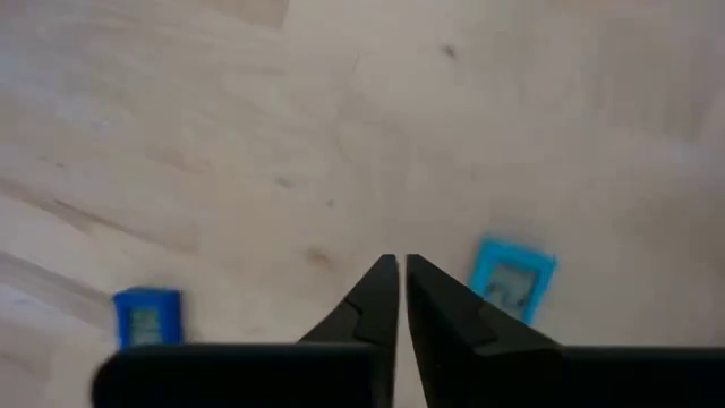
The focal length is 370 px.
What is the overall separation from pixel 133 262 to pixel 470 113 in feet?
0.745

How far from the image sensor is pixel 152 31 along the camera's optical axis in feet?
0.728

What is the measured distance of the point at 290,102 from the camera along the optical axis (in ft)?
0.688

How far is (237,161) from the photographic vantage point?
0.717 ft

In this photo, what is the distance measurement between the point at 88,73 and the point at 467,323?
0.276 m

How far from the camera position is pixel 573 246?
7.35 inches

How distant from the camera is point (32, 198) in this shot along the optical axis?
0.808 feet

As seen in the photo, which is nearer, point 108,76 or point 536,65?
point 536,65

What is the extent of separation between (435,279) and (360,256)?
124 mm

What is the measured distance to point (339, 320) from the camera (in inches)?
2.59

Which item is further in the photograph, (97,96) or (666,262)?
(97,96)

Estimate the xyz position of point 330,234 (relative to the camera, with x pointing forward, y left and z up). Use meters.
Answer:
(0.211, 0.020, -0.016)

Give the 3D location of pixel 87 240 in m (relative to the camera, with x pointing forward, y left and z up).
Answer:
(0.241, 0.184, -0.023)

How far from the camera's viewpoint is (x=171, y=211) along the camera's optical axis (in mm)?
229

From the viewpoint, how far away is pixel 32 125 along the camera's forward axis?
24.2 centimetres
